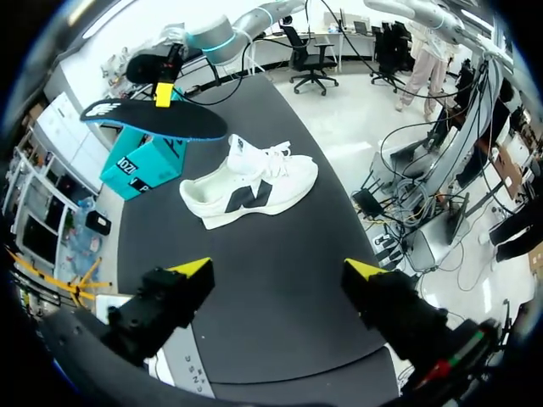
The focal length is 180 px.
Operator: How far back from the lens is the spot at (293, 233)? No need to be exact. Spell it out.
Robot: Three hundred fifty-seven millimetres
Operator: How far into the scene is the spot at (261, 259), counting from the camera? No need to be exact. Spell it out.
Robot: Three hundred forty-one millimetres
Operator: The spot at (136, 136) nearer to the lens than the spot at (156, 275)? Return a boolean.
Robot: False
